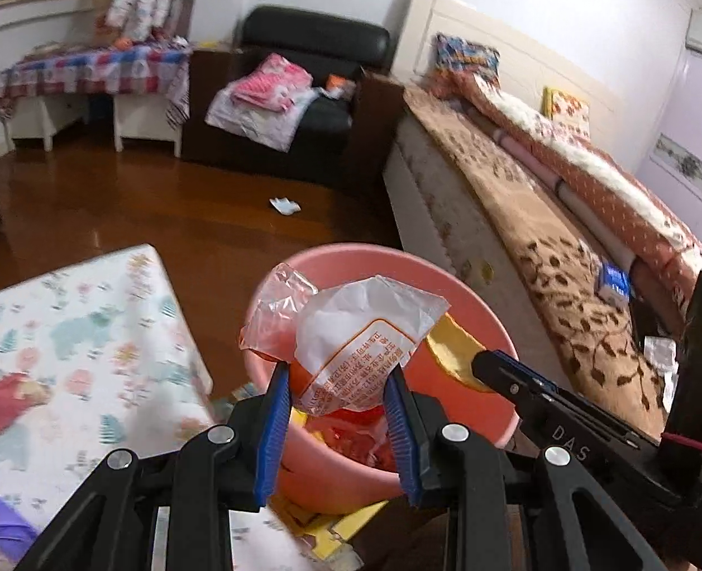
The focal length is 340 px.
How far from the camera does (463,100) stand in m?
1.379

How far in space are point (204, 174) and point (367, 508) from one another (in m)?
1.422

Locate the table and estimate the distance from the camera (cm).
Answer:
(79,331), 20.8 cm

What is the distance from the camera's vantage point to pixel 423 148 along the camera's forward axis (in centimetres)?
104.8

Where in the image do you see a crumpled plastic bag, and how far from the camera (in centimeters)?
(365, 336), 11.5 centimeters

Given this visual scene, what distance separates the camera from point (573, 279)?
45.5cm

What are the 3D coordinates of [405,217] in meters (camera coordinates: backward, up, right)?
(-1.121, 0.226, 0.182)

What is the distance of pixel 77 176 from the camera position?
1.140 metres

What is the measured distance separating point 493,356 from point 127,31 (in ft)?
6.323

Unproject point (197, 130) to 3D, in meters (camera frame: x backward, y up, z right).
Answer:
(-1.283, 0.674, -0.659)

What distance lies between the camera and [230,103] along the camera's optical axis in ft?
3.851

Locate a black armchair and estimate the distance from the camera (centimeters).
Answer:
[309,88], 135.9 centimeters

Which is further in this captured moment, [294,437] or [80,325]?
[80,325]

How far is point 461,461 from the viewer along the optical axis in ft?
0.230

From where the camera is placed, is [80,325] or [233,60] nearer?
[80,325]

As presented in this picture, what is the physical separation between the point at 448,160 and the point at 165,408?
865 millimetres

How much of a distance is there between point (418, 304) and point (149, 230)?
3.852 ft

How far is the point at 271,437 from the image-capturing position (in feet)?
0.276

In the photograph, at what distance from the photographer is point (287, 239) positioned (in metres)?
1.167

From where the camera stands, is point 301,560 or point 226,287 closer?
point 301,560
